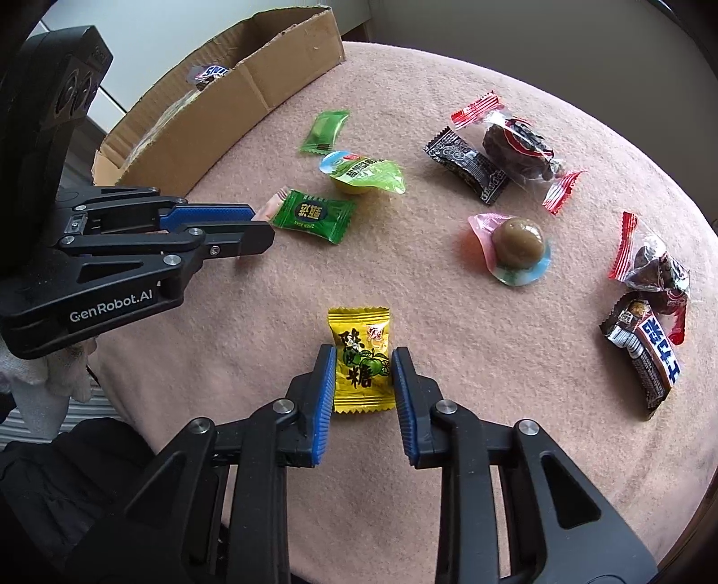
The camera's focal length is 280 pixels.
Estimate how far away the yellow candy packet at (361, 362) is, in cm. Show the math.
Real size ≈ 4.7 cm
Opposite edges: (358, 308), (364, 412)
Apparent size = √((364 − 358)² + (412 − 308)²) = 104 px
Depth = focal length × real size / apparent size = 280 × 4.7 / 104 = 12.7 cm
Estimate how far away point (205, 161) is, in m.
0.18
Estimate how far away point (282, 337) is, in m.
0.14
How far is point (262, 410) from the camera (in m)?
0.07
